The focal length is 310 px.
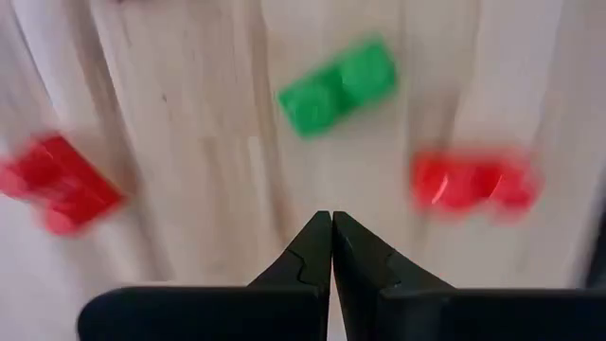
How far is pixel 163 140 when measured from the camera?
20.0 centimetres

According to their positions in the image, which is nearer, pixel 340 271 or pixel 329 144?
pixel 340 271

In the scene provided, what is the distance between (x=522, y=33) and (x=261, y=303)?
209mm

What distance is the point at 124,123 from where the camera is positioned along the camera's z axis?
196 millimetres

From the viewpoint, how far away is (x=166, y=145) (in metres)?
0.201

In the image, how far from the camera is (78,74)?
18.5 cm

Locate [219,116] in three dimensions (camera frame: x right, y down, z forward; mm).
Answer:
(-54, -36, 193)

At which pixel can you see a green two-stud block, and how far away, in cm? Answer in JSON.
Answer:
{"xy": [338, 84], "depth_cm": 15.8}

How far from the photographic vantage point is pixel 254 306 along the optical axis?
0.113ft

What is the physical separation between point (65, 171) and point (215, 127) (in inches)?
4.01

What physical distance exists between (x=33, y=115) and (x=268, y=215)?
0.541 ft

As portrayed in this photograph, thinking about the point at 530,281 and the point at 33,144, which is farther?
the point at 530,281

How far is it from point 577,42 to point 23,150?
34.9cm

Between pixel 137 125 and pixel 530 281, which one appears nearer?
pixel 137 125

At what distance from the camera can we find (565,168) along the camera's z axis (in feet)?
0.658

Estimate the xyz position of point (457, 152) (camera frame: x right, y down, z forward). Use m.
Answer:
(0.099, -0.014, 0.198)

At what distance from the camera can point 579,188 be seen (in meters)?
0.206

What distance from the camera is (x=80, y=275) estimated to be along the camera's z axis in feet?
0.797
